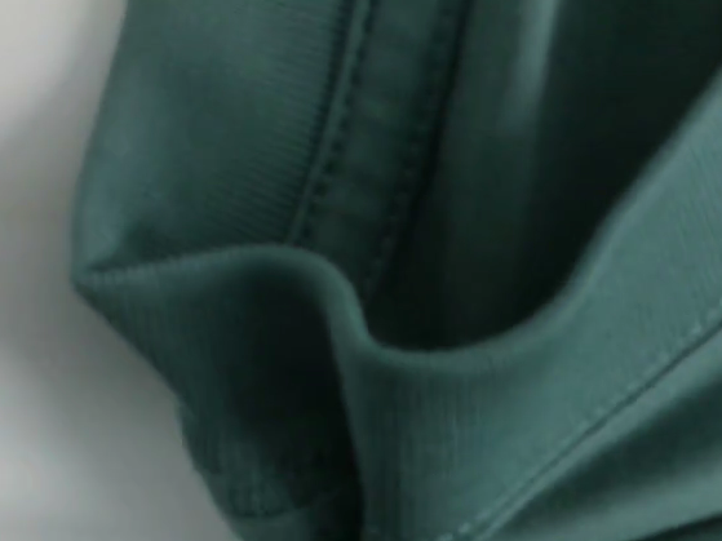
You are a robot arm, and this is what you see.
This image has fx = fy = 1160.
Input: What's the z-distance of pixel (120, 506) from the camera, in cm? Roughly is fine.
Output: 11 cm
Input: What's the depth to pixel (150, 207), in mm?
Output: 111 mm
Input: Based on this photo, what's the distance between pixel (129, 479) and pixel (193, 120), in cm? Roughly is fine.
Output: 4 cm
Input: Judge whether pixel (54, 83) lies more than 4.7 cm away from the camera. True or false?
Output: True
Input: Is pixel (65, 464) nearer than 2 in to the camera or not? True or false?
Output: False
